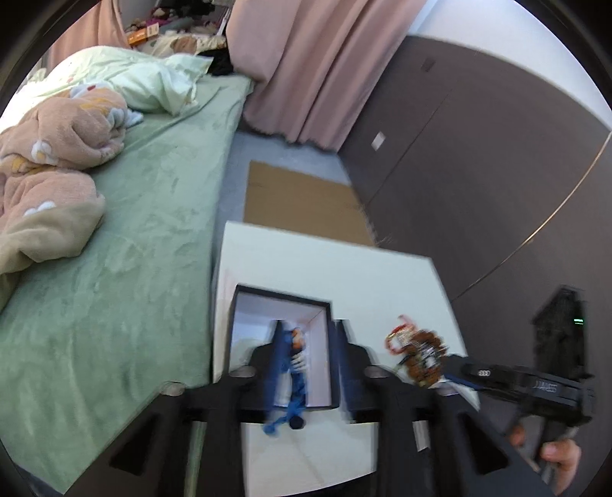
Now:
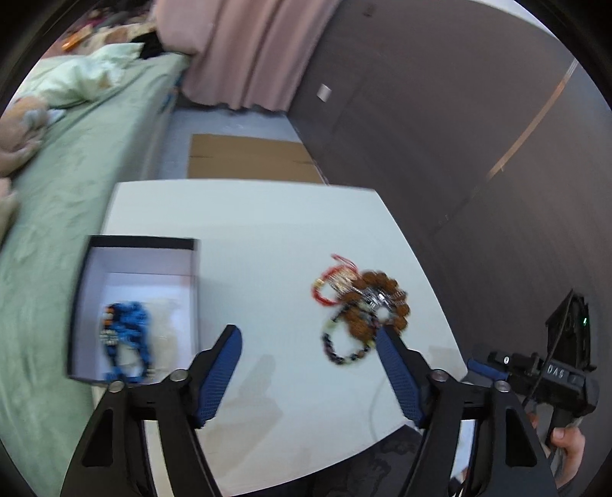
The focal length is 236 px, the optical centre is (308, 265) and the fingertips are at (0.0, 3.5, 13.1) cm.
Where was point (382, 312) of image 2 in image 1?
[430, 361]
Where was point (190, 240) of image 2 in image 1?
[327, 303]
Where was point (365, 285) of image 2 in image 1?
[420, 340]
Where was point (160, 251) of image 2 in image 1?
[299, 306]
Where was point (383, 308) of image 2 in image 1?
[431, 358]
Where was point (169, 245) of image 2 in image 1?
[308, 303]
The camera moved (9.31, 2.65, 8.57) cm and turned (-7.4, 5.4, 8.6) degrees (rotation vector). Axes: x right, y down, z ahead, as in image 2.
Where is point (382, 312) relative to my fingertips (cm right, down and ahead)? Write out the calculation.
Same point in image 1: (430, 361)
Lens distortion: too large to triangulate
Depth by eye ≈ 26.7 cm
Right of the camera ≈ 8.8 cm
Down from the camera ≈ 5.6 cm
From the fingertips = (right, down, depth) - fingertips = (8.8, 5.6, 26.7) - (0.0, 3.5, 13.1) = (8.8, 2.1, 13.6) cm
Would the fingertips close on that exact spot? no
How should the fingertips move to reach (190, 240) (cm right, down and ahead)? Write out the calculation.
Same point in image 1: (327, 303)
Lens distortion: too large to triangulate
Depth by eye ≈ 17.2 cm
Right of the camera ≈ -9.5 cm
Down from the camera ≈ -2.0 cm
From the fingertips = (right, down, depth) - fingertips = (-9.5, -2.0, 17.2) - (0.0, 3.5, 13.1) = (-9.5, -5.5, 4.1) cm
Would the fingertips close on that exact spot? no
